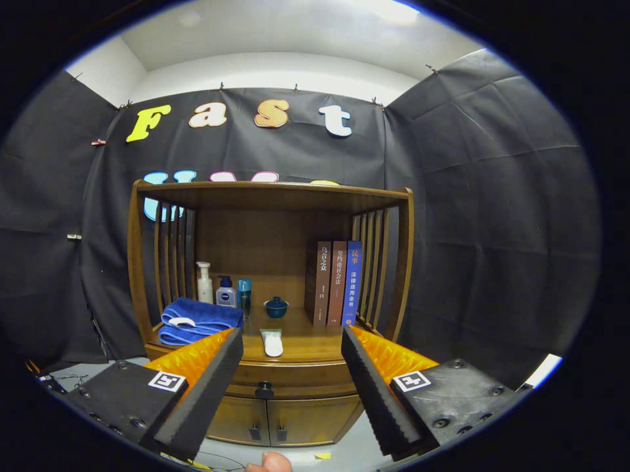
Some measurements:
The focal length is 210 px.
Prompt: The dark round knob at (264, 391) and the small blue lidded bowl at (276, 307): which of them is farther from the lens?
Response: The small blue lidded bowl is the farther one.

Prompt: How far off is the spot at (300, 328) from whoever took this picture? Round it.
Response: The spot at (300, 328) sits about 52 centimetres away.

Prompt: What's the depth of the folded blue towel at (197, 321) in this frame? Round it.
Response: Somewhere near 38 centimetres.

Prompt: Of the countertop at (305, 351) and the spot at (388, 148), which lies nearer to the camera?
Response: The countertop at (305, 351) is the nearer one.

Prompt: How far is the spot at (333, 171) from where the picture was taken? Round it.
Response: It's about 105 centimetres away.

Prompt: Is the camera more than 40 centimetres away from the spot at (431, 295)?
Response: Yes.

